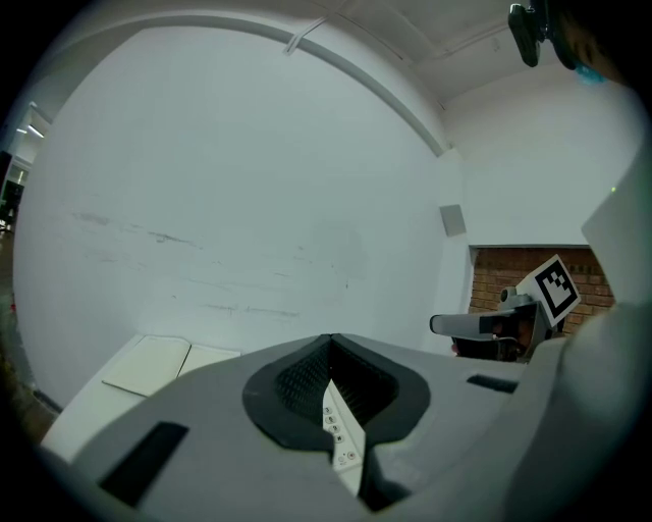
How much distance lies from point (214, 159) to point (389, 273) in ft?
2.46

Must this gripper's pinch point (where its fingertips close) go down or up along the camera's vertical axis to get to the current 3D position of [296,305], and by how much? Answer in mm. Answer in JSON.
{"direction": "down", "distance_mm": 90}

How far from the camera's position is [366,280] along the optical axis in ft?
1.90

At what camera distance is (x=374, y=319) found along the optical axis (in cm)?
61.0

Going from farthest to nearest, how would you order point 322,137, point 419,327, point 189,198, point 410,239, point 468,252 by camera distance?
point 468,252, point 419,327, point 410,239, point 322,137, point 189,198

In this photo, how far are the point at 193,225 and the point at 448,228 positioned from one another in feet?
4.21

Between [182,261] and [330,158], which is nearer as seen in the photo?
[182,261]

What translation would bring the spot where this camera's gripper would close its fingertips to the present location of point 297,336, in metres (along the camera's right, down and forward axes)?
(-0.102, 0.199, 0.353)

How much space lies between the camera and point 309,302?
0.48 metres

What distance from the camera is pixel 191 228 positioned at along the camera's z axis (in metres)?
0.32

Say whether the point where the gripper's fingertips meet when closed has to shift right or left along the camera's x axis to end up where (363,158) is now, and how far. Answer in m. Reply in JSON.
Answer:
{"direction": "right", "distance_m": 0.142}

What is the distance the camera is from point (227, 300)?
1.216 feet

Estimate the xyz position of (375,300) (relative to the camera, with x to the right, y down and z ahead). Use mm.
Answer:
(199, 170, 606)

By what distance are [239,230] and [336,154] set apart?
433 mm

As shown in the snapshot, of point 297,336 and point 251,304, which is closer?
point 251,304

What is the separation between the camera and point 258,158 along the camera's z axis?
389 mm

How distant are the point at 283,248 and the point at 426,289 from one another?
80.6 cm

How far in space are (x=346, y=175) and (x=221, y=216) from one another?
441 mm

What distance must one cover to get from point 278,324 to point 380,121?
1024mm

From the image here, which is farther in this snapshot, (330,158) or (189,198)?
(330,158)

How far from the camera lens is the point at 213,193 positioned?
0.34 m

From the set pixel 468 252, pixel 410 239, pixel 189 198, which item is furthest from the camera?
pixel 468 252

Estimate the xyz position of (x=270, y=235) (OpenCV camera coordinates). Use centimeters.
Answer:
(-16.0, -6.9, 42.0)

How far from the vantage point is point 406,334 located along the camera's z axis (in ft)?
2.39

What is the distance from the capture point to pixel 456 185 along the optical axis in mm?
837

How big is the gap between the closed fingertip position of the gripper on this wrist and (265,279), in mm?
357

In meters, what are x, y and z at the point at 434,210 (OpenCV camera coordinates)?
(0.673, -0.304, 0.827)
